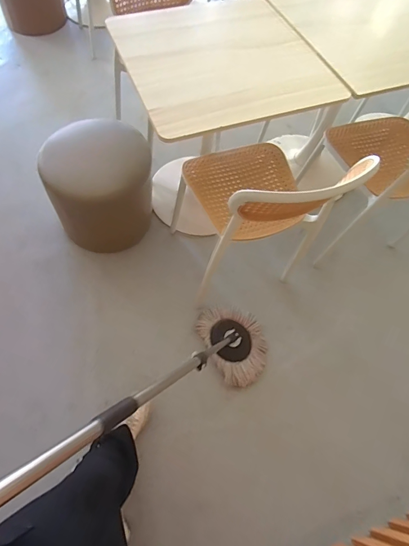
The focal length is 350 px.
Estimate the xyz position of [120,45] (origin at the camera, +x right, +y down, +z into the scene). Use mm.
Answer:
(-267, -725, 1021)

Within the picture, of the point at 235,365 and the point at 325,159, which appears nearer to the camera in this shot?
the point at 235,365

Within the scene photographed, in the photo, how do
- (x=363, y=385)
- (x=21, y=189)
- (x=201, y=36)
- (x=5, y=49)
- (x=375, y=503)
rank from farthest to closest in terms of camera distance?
(x=5, y=49)
(x=21, y=189)
(x=363, y=385)
(x=375, y=503)
(x=201, y=36)

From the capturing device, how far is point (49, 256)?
151.4cm

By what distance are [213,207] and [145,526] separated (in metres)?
1.03

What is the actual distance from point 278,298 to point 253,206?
2.357 ft

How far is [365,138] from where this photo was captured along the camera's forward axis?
1.47 metres

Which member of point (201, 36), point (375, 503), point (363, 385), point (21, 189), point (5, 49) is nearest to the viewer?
point (201, 36)

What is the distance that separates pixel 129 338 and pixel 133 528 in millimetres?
591

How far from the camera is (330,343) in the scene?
4.866ft

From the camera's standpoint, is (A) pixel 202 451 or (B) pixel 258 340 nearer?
(A) pixel 202 451

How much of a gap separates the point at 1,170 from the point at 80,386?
48.00 inches

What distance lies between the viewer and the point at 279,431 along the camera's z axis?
135.3cm

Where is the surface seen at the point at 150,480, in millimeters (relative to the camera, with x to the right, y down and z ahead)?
(-186, 679, 1210)

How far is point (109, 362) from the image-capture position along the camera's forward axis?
1353 mm

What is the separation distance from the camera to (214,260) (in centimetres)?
114.3

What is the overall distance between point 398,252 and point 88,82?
208.1 centimetres

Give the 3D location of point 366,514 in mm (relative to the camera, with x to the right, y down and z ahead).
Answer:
(517, 772, 1268)

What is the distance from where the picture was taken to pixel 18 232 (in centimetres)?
156.4

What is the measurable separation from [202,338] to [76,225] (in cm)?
67.0

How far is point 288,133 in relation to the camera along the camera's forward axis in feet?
6.44

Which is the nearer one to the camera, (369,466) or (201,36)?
(201,36)

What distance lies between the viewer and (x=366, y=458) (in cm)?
136.0
